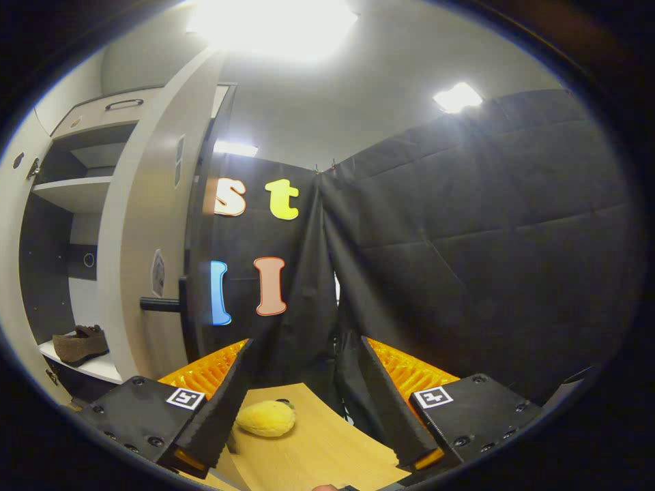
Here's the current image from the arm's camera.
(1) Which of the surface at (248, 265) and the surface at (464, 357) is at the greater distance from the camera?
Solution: The surface at (248, 265).
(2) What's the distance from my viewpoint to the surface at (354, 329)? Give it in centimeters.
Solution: 94.5 centimetres.
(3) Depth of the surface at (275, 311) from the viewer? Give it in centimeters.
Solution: 94.0 centimetres.
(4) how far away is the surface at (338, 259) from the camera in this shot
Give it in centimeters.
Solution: 105.2 centimetres.
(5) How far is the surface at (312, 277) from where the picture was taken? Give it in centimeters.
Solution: 107.2 centimetres.
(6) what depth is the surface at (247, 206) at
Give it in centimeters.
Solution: 96.5 centimetres.
